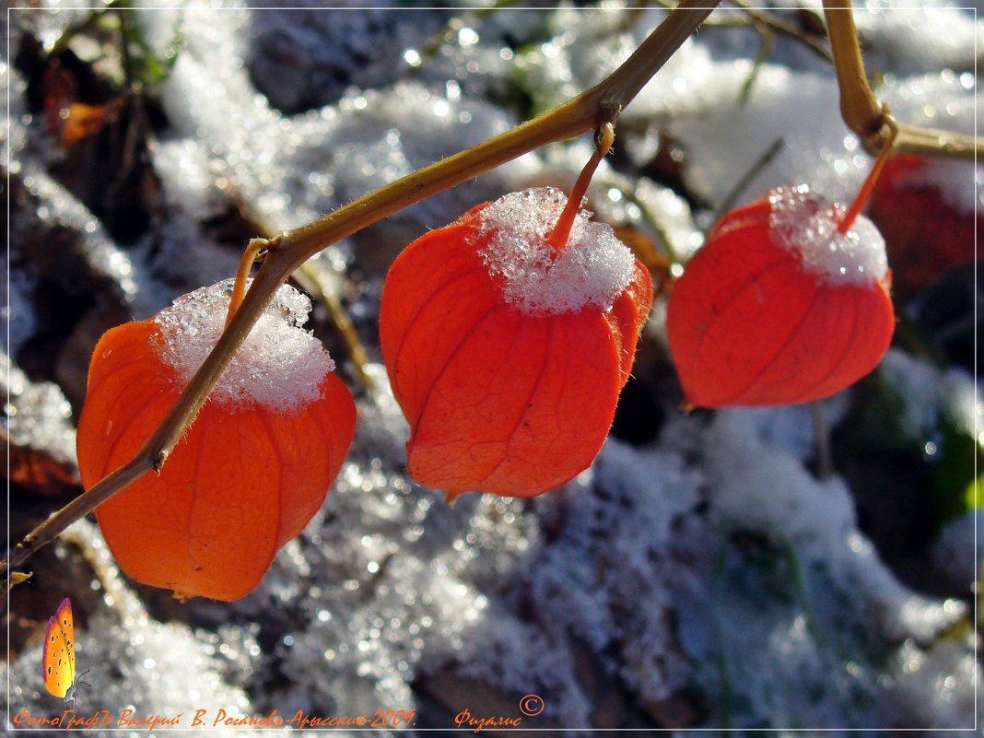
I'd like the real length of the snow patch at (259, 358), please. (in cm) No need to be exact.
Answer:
Estimated 3 cm.
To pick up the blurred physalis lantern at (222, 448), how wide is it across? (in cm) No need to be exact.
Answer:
About 4 cm.
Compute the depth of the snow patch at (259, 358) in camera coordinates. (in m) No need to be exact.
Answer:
I'd estimate 0.20 m.
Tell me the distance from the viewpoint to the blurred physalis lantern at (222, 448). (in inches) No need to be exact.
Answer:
It's about 8 in away.
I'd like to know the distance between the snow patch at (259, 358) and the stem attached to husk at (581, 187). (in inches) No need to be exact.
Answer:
Roughly 2 in in a straight line.
